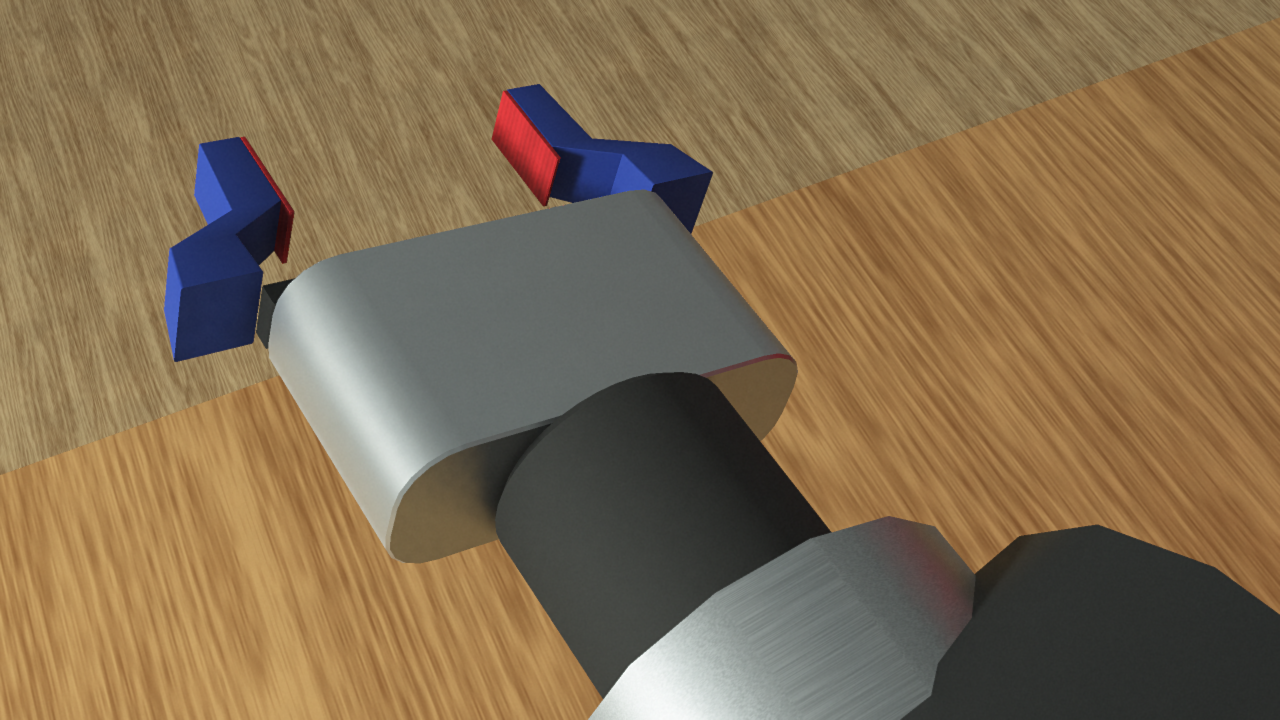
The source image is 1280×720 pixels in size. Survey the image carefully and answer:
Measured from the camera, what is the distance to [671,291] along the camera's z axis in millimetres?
372

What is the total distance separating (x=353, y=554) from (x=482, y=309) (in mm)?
458

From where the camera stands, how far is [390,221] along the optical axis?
210.3cm

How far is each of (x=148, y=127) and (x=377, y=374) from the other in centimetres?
202.0

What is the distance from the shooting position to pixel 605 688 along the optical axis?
325 millimetres

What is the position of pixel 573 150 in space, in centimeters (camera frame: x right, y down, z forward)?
(-1.5, -4.8, 41.3)

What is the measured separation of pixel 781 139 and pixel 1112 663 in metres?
1.897

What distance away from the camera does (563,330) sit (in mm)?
355

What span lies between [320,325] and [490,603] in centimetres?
43.6

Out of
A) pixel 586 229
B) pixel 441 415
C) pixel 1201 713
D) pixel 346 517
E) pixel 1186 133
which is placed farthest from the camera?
pixel 1186 133

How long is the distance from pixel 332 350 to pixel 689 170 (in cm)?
10.9

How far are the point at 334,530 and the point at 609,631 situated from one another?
50.0 cm

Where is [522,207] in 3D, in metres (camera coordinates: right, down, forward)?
(-0.138, -0.179, 2.101)

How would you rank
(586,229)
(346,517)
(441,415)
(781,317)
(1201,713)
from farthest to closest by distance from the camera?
(781,317), (346,517), (586,229), (441,415), (1201,713)

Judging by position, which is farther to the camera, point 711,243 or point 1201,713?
point 711,243

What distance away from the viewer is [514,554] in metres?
0.344

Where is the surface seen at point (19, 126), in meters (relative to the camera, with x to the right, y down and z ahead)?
(-0.790, -0.297, 2.274)

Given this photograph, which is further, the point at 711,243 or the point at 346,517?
the point at 711,243

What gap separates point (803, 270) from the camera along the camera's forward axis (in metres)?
0.883

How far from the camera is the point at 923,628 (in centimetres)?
29.2

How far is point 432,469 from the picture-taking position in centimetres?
32.7

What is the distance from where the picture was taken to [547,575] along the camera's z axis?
1.090ft
